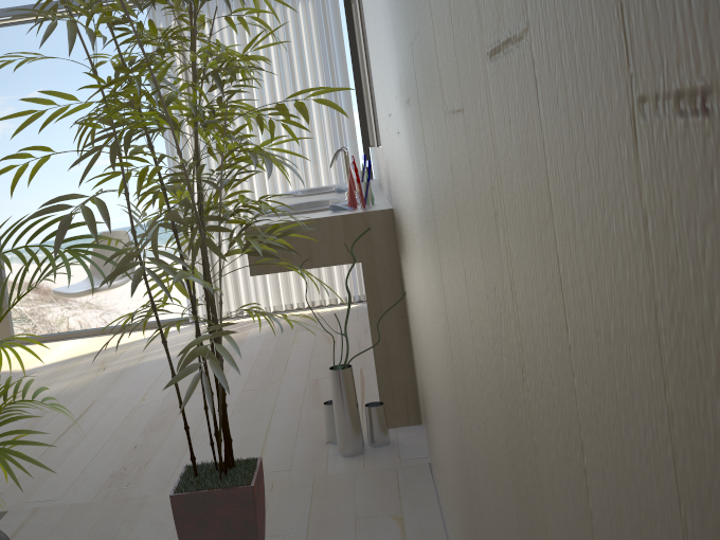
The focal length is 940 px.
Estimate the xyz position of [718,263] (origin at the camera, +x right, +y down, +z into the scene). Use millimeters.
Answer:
(116, -3, 312)

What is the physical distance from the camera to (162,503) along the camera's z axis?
2.95 metres

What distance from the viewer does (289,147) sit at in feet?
18.9

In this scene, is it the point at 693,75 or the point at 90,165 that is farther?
the point at 90,165

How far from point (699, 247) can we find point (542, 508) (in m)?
0.50

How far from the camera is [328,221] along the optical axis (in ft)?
10.9

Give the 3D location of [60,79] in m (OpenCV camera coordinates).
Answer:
(-5.09, -3.22, 15.46)

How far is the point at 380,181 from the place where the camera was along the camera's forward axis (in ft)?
14.7

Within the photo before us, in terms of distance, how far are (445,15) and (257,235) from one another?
124 centimetres

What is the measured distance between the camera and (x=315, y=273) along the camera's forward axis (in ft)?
19.3

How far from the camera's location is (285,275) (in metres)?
5.85

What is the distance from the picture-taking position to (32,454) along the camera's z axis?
3613mm

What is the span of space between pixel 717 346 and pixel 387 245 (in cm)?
300

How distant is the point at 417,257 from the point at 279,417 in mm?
1756

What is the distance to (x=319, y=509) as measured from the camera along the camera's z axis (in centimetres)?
276

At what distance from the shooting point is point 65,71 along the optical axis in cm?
1547

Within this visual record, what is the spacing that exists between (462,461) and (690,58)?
136 centimetres

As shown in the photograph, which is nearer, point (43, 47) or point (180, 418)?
point (180, 418)

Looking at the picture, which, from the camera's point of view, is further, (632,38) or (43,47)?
(43,47)

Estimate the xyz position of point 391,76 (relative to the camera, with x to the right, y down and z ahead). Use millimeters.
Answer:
(74, -454, 2181)

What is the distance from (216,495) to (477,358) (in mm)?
1277

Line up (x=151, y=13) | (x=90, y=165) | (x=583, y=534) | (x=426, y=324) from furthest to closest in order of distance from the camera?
1. (x=151, y=13)
2. (x=426, y=324)
3. (x=90, y=165)
4. (x=583, y=534)

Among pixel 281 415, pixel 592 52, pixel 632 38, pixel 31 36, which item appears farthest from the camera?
pixel 31 36
